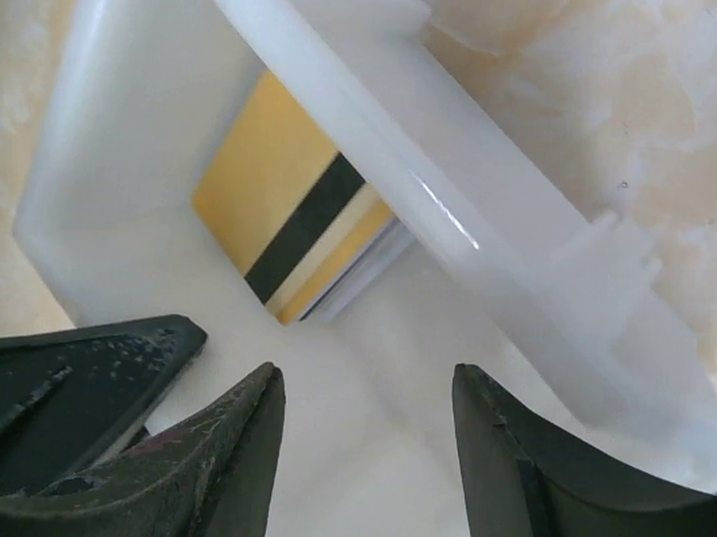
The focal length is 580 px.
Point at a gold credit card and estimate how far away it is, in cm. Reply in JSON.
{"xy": [292, 212], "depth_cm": 17.5}
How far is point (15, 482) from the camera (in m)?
0.141
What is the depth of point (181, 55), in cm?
16.8
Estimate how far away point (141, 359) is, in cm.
16.3
